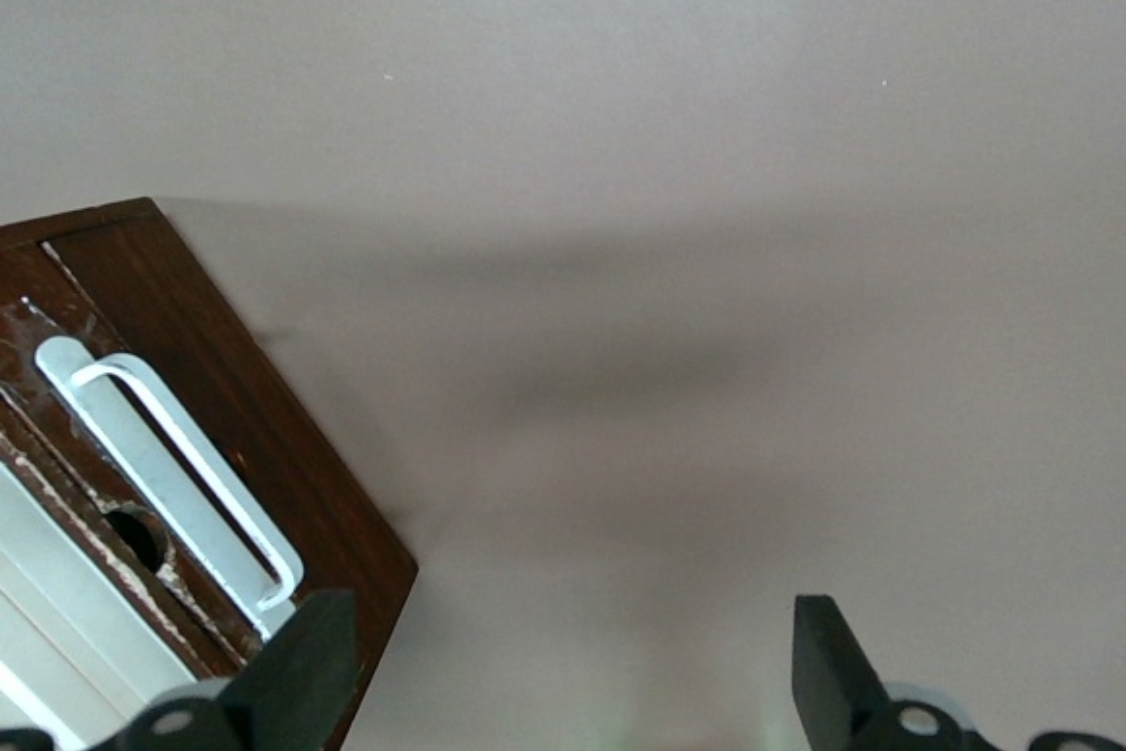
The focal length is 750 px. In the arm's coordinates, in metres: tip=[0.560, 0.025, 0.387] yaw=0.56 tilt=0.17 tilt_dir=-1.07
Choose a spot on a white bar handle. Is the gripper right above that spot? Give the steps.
White bar handle: pixel (184, 472)
Spot straight below the gripper: (608, 222)
Offset right in the image: about -0.238 m
Offset up in the image: about -0.110 m
Image right, in the arm's axes = (cos(yaw), sin(yaw)) = (cos(0.56), sin(0.56)) = (0.847, 0.531)
Image up, in the arm's axes = (-sin(yaw), cos(yaw)) = (-0.531, 0.847)
Move = offset right * image right + offset up * image up = -0.238 * (0.847, 0.531) + (-0.110) * (-0.531, 0.847) = (-0.143, -0.220) m
New position = tip + move = (0.560, 0.025) + (-0.143, -0.220) = (0.417, -0.195) m
Length of the move = sqrt((-0.143)^2 + (-0.220)^2) = 0.262 m
Lined up (within 0.02 m)? 0.262 >= 0.02, so no
